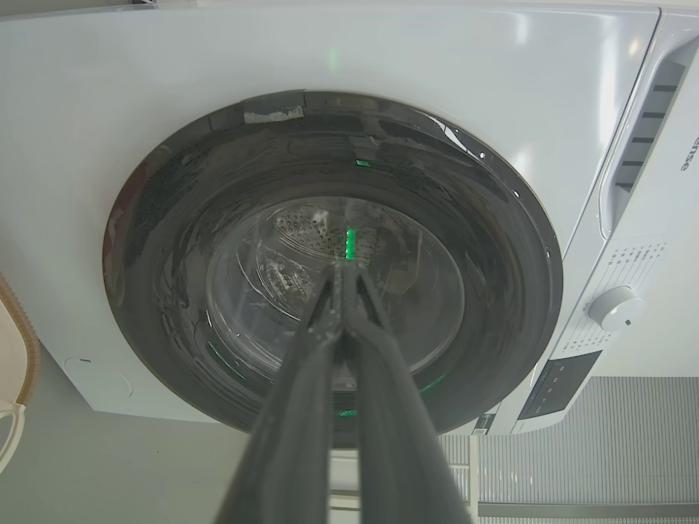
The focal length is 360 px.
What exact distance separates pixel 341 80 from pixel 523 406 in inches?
23.97

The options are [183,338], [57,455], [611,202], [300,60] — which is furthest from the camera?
[57,455]

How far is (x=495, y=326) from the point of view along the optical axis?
408 millimetres

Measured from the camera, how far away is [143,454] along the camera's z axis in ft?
2.66

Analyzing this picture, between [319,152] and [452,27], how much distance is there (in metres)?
0.14

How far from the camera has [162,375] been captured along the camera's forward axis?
1.526 ft

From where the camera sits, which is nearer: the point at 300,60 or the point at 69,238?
the point at 300,60

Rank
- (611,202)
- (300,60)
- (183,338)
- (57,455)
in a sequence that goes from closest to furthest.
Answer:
(300,60) → (611,202) → (183,338) → (57,455)

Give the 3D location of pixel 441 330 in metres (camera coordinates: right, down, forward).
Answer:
(0.116, 0.087, 0.453)

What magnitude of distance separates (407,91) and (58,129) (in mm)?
331

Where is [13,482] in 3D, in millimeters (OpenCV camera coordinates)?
(-500, 330, 510)

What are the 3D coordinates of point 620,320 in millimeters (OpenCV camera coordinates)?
(349, 76, 452)

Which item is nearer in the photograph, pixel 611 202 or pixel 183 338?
pixel 611 202

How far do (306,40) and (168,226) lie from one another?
0.22 m

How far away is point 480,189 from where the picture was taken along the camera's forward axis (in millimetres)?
310

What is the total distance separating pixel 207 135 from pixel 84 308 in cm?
35.1

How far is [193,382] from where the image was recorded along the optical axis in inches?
18.84

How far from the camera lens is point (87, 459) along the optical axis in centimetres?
65.6

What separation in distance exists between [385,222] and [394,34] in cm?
18.2

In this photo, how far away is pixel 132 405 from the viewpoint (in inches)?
24.90

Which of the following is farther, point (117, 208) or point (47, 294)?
point (47, 294)

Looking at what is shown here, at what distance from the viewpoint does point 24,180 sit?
369mm

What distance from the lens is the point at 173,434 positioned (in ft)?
3.04
